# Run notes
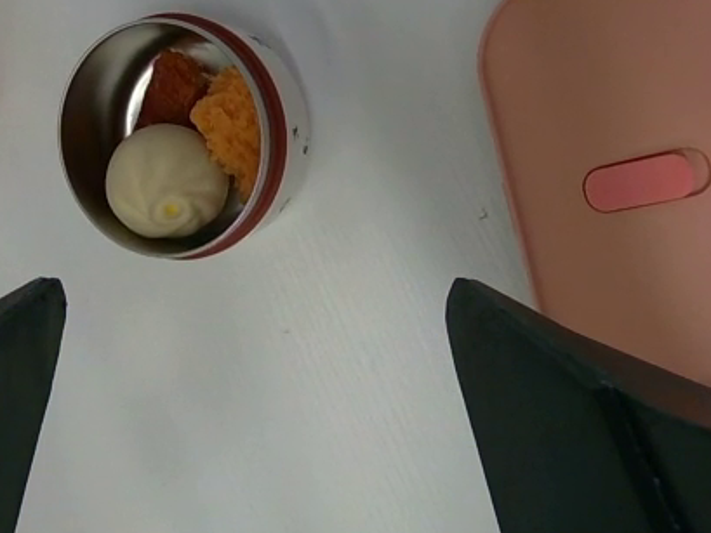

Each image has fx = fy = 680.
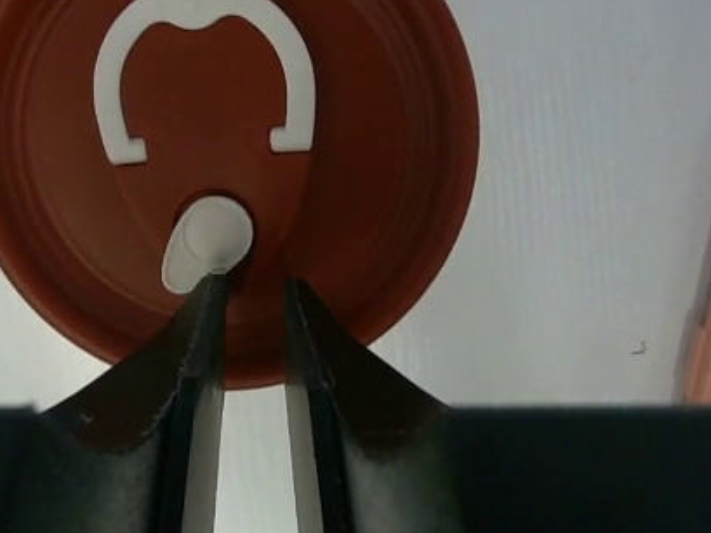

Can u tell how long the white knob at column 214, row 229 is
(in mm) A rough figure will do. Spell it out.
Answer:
twenty-six millimetres
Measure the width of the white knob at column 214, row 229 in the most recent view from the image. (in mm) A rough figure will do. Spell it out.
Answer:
fifteen millimetres
